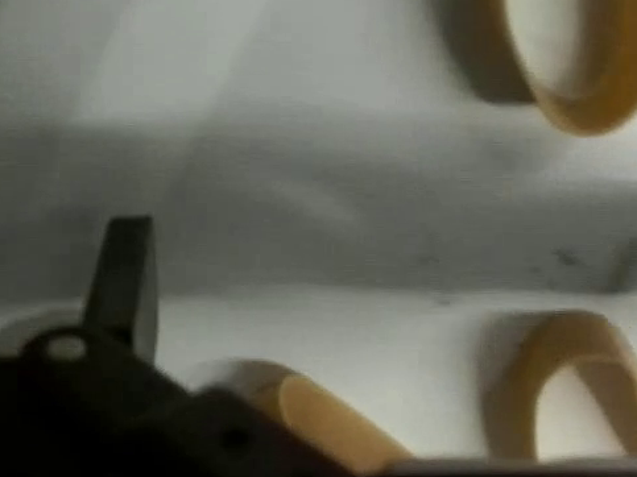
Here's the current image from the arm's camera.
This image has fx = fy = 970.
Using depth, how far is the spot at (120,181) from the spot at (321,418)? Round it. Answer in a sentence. The direct distance between the spot at (120,181) and the spot at (321,418) works out to 2 in.
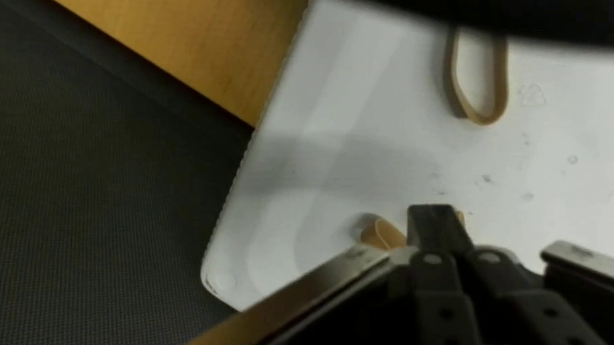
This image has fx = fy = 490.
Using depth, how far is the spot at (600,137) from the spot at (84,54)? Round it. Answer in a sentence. The direct distance between the spot at (600,137) and the spot at (84,54) works out to 17 in.
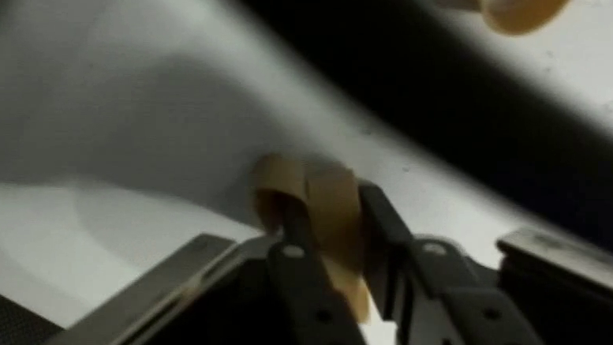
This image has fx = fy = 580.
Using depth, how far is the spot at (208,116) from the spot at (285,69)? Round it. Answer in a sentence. The direct distance between the spot at (208,116) and the spot at (285,69) works out to 1 in.
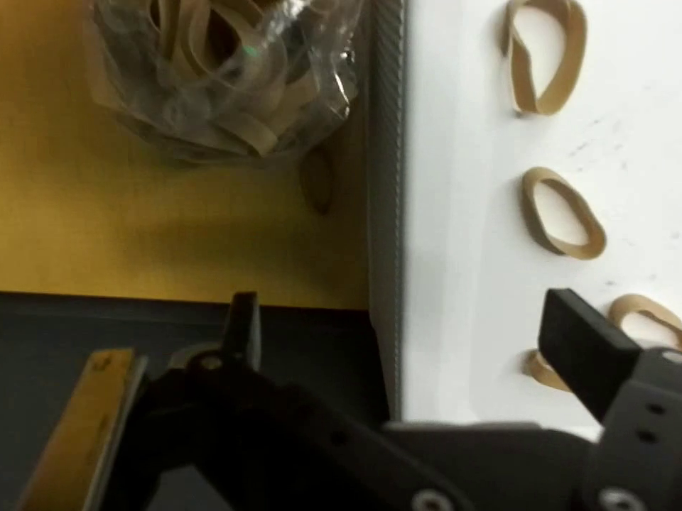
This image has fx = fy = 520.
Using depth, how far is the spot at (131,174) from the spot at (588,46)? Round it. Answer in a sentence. The direct distance between the spot at (131,174) and the spot at (588,46) works out to 13 in.
